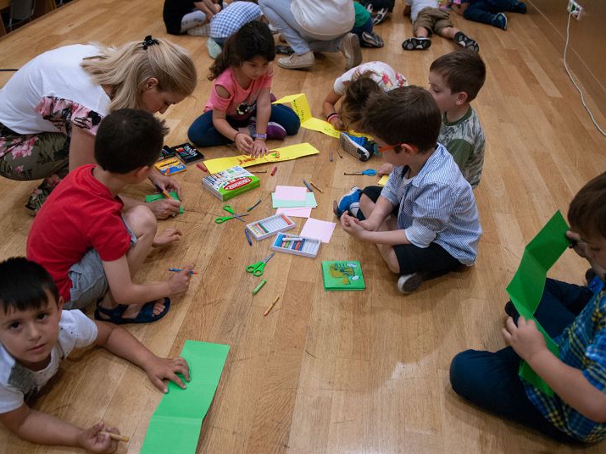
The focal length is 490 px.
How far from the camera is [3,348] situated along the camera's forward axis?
43.1 inches

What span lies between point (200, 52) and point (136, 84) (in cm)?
200

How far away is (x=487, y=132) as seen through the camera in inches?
105

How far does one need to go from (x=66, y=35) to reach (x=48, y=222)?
2.83 meters

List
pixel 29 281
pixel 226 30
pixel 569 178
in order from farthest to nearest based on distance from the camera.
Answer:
pixel 226 30 > pixel 569 178 > pixel 29 281

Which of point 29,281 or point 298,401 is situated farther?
point 298,401

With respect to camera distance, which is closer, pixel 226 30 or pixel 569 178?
pixel 569 178

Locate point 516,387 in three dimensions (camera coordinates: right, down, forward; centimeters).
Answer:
(55, 41, 126)

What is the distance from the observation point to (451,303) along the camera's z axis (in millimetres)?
1644

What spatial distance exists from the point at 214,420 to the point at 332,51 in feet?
9.04

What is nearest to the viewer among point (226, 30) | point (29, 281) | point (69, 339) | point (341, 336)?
point (29, 281)

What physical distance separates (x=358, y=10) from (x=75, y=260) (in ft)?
9.41

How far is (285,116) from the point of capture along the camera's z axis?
2.49 meters

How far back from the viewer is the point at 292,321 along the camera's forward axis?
1.54m

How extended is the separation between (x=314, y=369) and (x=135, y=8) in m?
3.89

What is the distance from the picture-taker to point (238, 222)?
1.93m

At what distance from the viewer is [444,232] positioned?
5.51 ft

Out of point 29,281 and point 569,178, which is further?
point 569,178

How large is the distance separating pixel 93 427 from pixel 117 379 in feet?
0.69

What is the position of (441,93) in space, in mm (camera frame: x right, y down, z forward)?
(540, -519, 1901)

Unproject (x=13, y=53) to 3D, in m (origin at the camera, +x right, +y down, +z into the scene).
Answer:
(-1.94, -1.16, 3.23)

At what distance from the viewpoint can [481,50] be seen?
3797 mm

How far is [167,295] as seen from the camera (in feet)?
4.93
